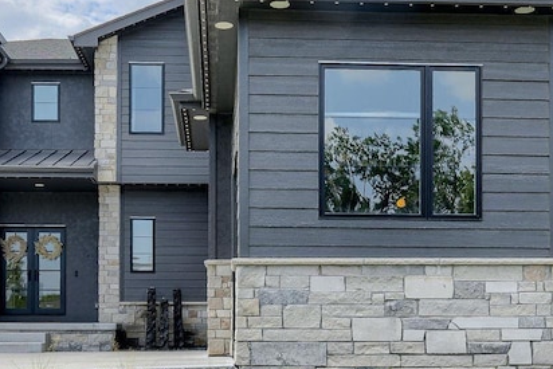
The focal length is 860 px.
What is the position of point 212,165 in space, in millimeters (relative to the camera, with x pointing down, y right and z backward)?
(-263, -860, -12168)

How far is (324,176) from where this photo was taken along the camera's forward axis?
8.07 meters

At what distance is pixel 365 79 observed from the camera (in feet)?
26.5

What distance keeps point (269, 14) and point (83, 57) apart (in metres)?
9.27

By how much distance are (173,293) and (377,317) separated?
8852mm

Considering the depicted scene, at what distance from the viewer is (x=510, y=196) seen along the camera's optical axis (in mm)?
7959

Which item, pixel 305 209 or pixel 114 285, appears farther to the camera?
pixel 114 285

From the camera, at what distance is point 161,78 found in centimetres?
1650

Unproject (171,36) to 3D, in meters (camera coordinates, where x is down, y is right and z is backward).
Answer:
(-2.78, -1.94, -16.52)

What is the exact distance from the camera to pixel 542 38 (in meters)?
8.08

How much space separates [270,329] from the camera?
7923 mm

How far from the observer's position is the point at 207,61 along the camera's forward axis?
9.87 metres

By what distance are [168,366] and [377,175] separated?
325cm

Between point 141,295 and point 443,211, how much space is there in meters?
9.55

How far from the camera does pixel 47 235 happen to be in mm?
17421

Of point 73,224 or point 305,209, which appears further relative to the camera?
point 73,224

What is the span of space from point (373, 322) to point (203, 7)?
131 inches

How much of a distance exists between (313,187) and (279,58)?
125 centimetres

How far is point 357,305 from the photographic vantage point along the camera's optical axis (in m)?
7.91

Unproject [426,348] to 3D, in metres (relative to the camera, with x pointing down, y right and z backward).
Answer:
(1.51, 1.39, -7.84)
